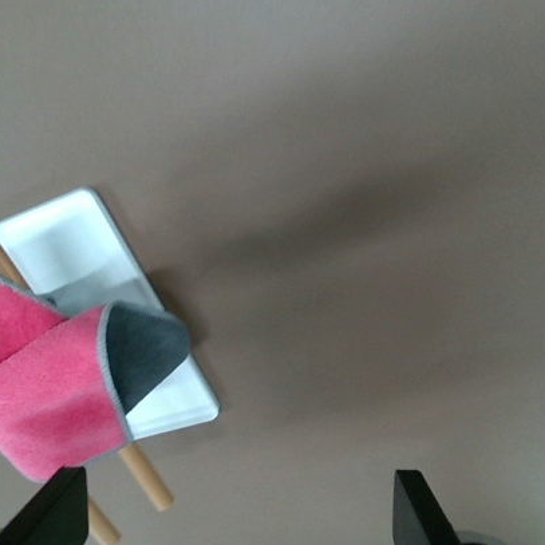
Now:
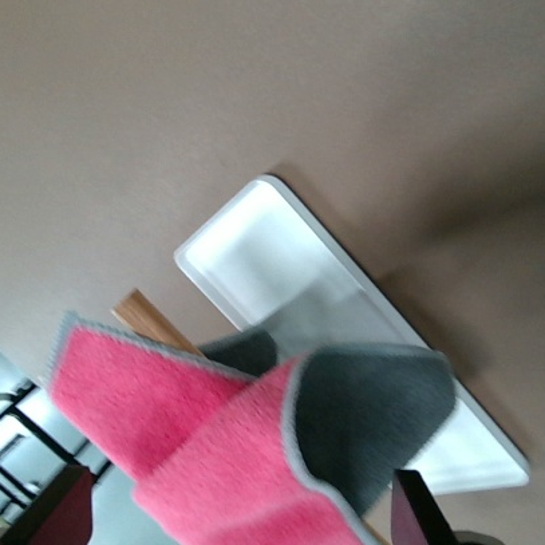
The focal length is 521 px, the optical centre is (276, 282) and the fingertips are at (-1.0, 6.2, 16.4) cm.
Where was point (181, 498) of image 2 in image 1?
[9, 388]
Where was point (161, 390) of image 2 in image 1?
[6, 313]
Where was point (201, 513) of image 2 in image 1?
[23, 399]
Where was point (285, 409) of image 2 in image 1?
[100, 329]
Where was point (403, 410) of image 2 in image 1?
[157, 351]
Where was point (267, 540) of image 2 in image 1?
[62, 423]
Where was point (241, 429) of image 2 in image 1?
[68, 340]
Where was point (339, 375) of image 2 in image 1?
[123, 323]
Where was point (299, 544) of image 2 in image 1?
[83, 427]
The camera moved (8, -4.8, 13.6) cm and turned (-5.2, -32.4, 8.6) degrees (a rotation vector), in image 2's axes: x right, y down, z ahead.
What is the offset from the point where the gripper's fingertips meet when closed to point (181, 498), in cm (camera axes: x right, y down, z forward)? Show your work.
Same point in image 1: (9, 388)
Lens distortion: small
Corrected for the turn = (9, 388) rotated by (5.2, 32.4, -8.6) degrees = (338, 344)
Disparity in x = 338 - 181 = 157 px
Pixels from centre = 338 - 276 = 62 px
Depth = (focal length * move right - pixels from centre * move ahead) / disparity = (521 * 8 - 62 * 13.6) / 157 = (4168 - 843.2) / 157 = 3324.8 / 157 = 21.2 cm
Right of the camera = (x - centre x) * depth / focal length = (181 - 276) * 21.2 / 521 = -3.9 cm
Down from the camera = (y - centre y) * depth / focal length = (498 - 282) * 21.2 / 521 = 8.8 cm
Offset = (right, down, depth) - fingertips = (-3.9, 8.8, 21.2) - (-1.0, 6.2, 16.4) = (-2.9, 2.6, 4.8) cm
Is that point where the fingertips would close? no
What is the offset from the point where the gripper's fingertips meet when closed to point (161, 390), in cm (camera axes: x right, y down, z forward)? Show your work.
Same point in image 1: (6, 313)
Lens distortion: small
Corrected for the turn = (6, 313) rotated by (5.2, 32.4, -8.6) degrees = (324, 278)
Disparity in x = 324 - 161 = 163 px
Pixels from centre = 324 - 276 = 48 px
Depth = (focal length * move right - pixels from centre * move ahead) / disparity = (521 * 8 - 48 * 13.6) / 163 = (4168 - 652.8) / 163 = 3515.2 / 163 = 21.6 cm
Right of the camera = (x - centre x) * depth / focal length = (161 - 276) * 21.6 / 521 = -4.8 cm
Down from the camera = (y - centre y) * depth / focal length = (390 - 282) * 21.6 / 521 = 4.5 cm
Offset = (right, down, depth) - fingertips = (-4.8, 4.5, 21.6) - (-1.0, 6.2, 16.4) = (-3.8, -1.7, 5.2) cm
Is that point where the fingertips would close? no
